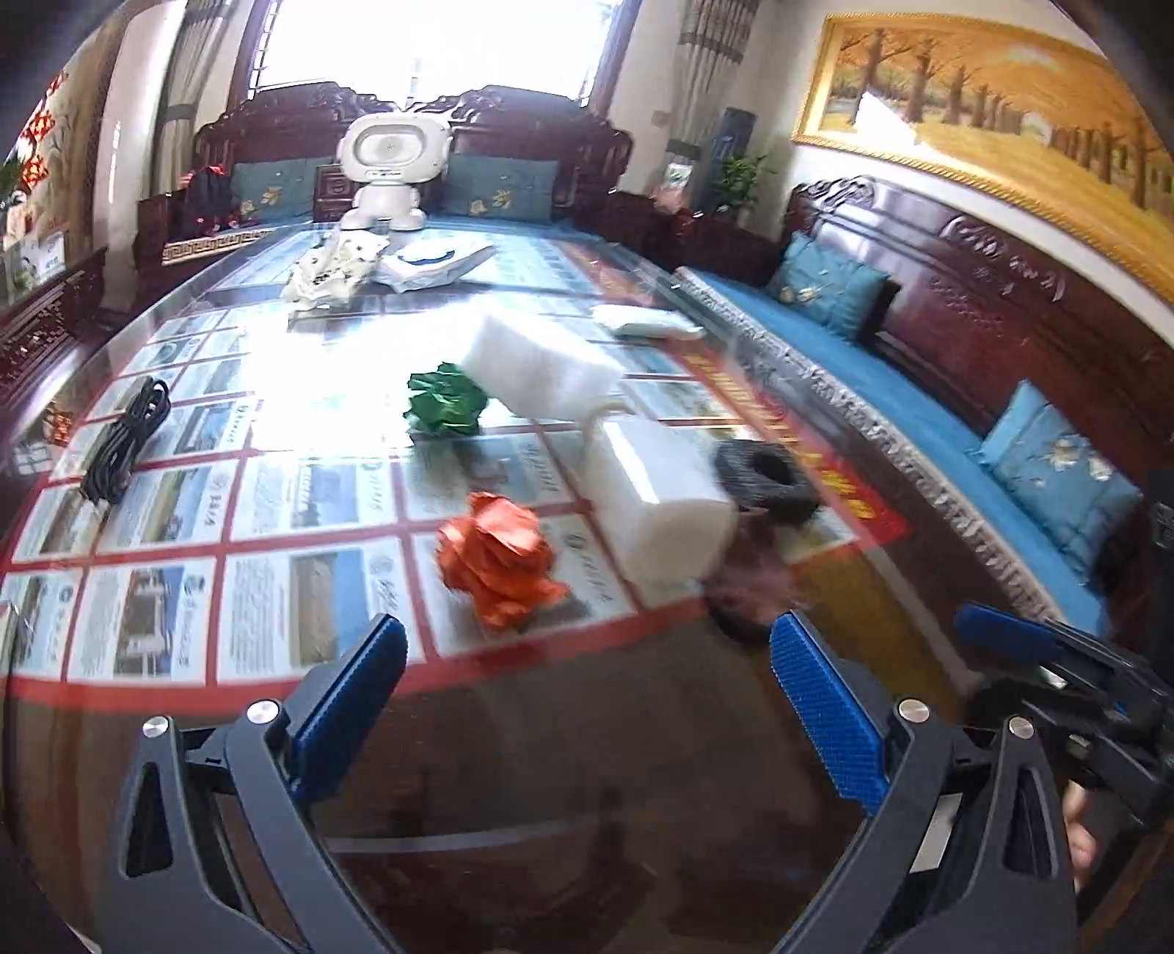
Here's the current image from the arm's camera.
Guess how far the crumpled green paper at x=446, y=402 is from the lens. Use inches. 10.7 in
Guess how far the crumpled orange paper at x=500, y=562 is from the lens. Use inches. 7.3 in
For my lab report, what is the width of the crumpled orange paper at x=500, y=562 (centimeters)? 4.8 cm
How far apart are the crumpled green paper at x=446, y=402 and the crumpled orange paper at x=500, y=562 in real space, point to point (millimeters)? 132 mm
